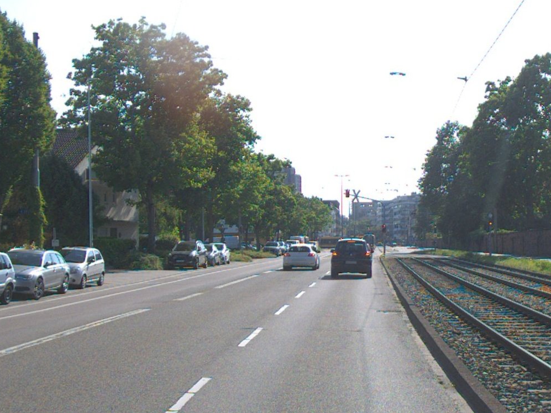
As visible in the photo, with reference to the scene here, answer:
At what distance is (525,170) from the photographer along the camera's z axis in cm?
7239

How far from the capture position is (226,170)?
2687 inches

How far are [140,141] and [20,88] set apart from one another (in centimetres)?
1869

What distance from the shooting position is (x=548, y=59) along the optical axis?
77001 millimetres

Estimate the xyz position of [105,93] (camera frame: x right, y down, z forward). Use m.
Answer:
(-10.30, -6.51, 55.60)

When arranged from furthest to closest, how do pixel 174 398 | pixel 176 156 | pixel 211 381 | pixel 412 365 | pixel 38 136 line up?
pixel 176 156 > pixel 38 136 > pixel 412 365 > pixel 211 381 > pixel 174 398

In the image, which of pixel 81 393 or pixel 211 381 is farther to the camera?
pixel 211 381

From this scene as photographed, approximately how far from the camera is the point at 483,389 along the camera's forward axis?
8765mm

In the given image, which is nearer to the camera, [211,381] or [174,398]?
[174,398]

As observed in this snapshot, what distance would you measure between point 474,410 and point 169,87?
5018 centimetres

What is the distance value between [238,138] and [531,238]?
2614 cm

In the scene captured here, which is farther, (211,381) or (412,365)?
(412,365)

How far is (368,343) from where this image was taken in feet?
46.3

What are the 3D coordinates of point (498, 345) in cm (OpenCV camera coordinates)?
(342, 203, 1345)

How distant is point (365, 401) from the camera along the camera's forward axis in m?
8.69

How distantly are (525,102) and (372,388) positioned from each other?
68923 mm

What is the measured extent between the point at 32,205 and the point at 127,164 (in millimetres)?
13526

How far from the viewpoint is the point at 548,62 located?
75.9 meters

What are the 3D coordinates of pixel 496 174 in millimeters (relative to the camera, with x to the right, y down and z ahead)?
(19425, -2737, 77446)

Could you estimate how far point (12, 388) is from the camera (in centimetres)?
955

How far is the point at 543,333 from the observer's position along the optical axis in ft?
50.2

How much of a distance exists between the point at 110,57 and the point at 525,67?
124 ft

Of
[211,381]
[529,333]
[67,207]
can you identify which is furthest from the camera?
[67,207]
